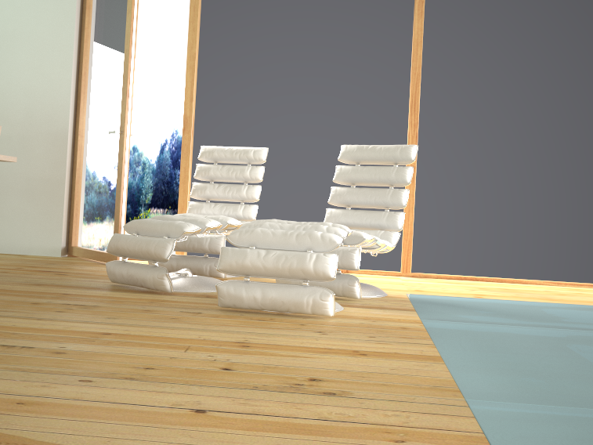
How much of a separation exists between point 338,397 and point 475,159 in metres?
4.11

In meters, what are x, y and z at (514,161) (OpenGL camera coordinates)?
(1.76, 0.49, -5.59)

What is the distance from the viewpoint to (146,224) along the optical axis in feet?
13.2

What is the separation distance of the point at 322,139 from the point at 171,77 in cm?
2684

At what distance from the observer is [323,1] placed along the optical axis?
18.8 ft

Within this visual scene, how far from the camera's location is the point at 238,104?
5.80 m

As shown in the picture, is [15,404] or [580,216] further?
[580,216]

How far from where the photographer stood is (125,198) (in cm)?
524

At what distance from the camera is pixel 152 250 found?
12.4 ft

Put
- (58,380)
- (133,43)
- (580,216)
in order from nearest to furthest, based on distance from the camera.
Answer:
(58,380) < (133,43) < (580,216)

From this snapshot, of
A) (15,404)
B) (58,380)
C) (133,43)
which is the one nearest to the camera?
(15,404)

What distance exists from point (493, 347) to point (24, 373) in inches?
67.1

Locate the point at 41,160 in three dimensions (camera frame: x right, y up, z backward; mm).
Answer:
(-2128, 522, -5812)

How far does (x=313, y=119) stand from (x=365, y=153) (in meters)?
1.18

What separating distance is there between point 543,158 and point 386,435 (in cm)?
450

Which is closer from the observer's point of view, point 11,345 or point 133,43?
point 11,345

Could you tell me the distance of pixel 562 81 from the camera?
5550 mm

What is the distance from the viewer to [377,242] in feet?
13.4

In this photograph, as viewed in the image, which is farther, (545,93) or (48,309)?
(545,93)

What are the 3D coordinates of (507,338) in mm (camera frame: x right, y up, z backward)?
(892, -488, -2949)

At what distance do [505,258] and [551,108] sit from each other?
127cm

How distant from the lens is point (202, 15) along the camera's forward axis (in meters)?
5.82

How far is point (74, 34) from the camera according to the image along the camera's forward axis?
5.78 meters
